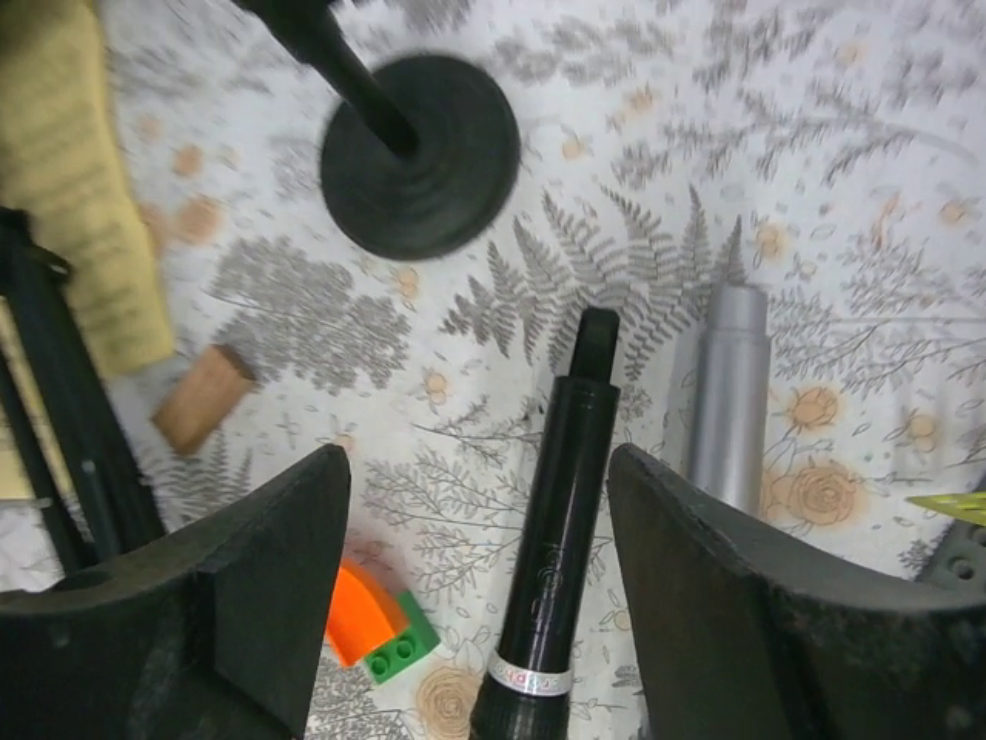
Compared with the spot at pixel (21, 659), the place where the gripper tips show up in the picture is higher.
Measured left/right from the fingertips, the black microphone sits 1.8 cm right.
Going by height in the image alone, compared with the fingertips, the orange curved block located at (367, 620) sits lower.
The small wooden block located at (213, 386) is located 26.4 cm from the end effector's fingertips.
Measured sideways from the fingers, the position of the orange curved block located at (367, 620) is 5.3 cm left.
